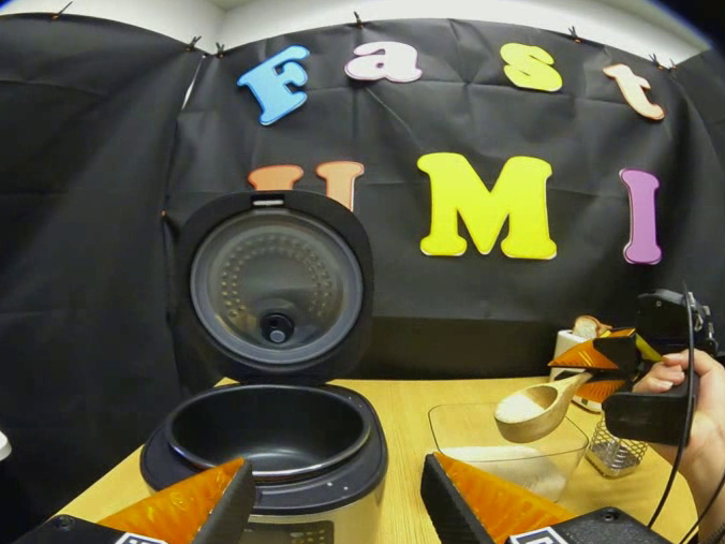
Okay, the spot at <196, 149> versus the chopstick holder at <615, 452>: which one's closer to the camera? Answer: the chopstick holder at <615, 452>
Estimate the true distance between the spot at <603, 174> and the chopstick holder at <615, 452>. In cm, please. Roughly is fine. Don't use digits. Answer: seventy-three centimetres
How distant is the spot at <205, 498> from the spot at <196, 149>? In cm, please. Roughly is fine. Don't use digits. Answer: one hundred eight centimetres
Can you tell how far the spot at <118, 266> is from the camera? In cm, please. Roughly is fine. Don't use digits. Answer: seventy-five centimetres
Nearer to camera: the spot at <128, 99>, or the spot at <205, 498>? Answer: the spot at <205, 498>
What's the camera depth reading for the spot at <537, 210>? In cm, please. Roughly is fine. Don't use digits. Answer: seventy-four centimetres
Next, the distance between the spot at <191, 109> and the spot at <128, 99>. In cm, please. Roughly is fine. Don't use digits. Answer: twenty-four centimetres
